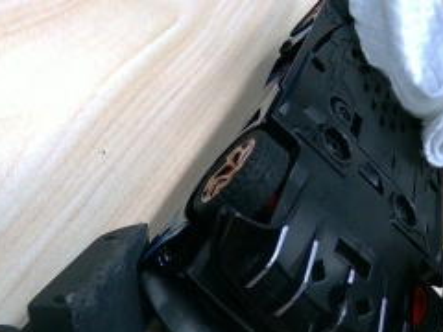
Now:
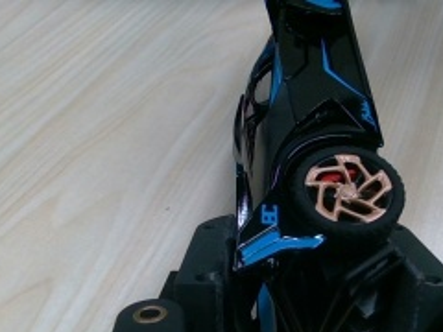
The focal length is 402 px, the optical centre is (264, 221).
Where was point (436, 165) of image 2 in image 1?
hidden
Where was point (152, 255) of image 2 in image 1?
[76, 209]
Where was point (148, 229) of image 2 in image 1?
[74, 173]
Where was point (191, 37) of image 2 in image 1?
out of view
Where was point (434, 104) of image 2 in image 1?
hidden
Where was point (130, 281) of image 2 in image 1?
[41, 239]
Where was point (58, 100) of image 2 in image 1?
out of view
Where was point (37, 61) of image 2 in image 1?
out of view
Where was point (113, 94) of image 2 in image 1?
out of view
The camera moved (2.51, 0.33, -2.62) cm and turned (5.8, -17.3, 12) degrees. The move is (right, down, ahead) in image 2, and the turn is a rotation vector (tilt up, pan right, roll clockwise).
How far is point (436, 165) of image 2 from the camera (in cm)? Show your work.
Match in image 1: hidden, so can't triangulate
Depth by eye ≈ 16.9 cm
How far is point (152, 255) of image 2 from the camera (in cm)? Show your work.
Match in image 1: (76, 209)
Lens distortion: small
Corrected for the turn = (76, 209) rotated by (-5.8, 17.3, -12) degrees = (213, 273)
Shift in x = 213 - 152 = 61 px
Pixels from centre = 213 - 264 = -51 px
Depth = (focal length · move right - pixels from centre · move ahead) / shift = (402 · 2.51 - (-51) · (-2.62)) / 61 = (1009.02 - 133.62) / 61 = 875.4 / 61 = 14.4 cm
